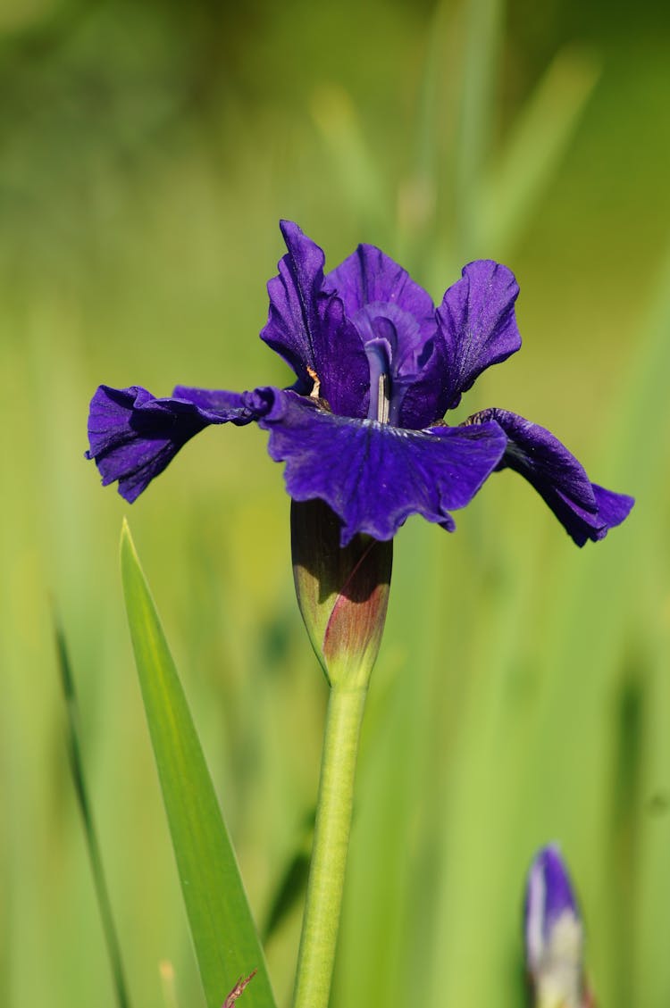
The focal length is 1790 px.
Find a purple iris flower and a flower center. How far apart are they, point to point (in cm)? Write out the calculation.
Purple iris flower: pixel (369, 403), depth ≈ 31.6 cm
Flower center: pixel (390, 357), depth ≈ 31.9 cm
Difference across the image ≈ 0.9 cm
Depth difference = 31.9 − 31.6 = 0.3 cm
Total distance = √(difference across the image² + depth difference²) = √(0.9² + 0.3²) = 0.9 cm
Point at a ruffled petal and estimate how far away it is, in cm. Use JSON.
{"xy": [378, 465], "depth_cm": 28.2}
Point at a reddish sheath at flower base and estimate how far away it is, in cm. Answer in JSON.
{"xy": [339, 591], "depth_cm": 29.2}
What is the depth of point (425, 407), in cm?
31.7
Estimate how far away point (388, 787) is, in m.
0.413
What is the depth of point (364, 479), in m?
0.278
